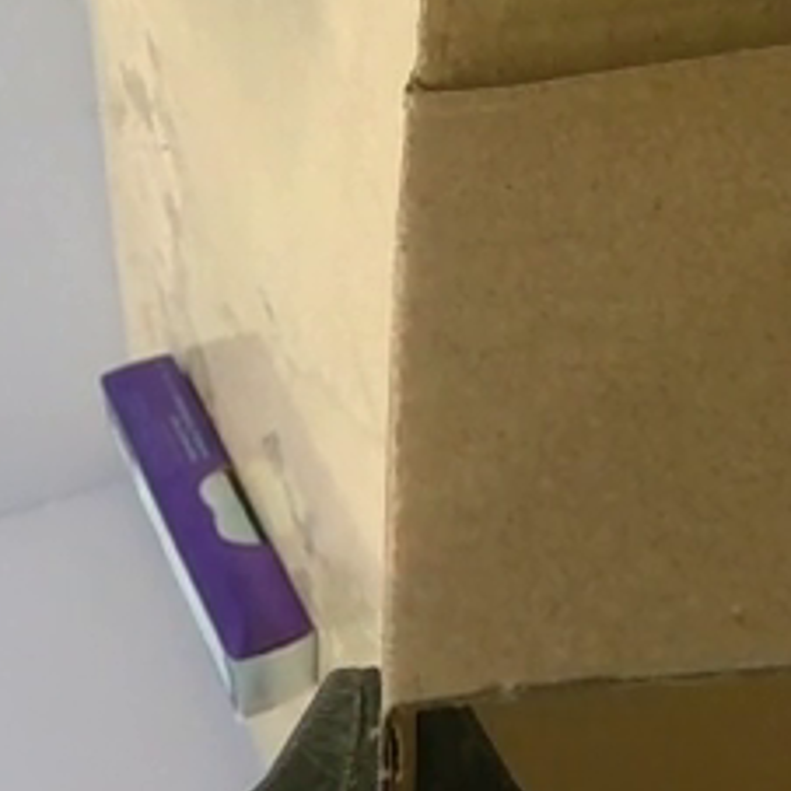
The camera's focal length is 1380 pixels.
Q1. What would you say the width of the purple box @ (x=232, y=579) is?
Options: 90 mm | 43 mm
A1. 43 mm

Q2. farther from camera: the plain brown cardboard paper box @ (x=519, y=327) or the purple box @ (x=232, y=579)?
Options: the plain brown cardboard paper box | the purple box
A2. the purple box

